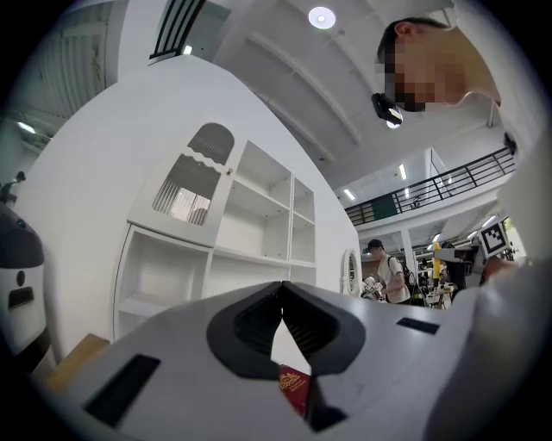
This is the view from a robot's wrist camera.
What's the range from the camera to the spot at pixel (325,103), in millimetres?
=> 3411 mm
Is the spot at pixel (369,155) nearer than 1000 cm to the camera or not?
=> Yes
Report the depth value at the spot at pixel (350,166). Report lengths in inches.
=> 186.6 in
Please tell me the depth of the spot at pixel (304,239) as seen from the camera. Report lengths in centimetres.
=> 99.4 cm
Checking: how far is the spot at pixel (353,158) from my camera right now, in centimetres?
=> 464.5 cm
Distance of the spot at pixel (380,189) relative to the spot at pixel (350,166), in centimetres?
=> 161.4 cm
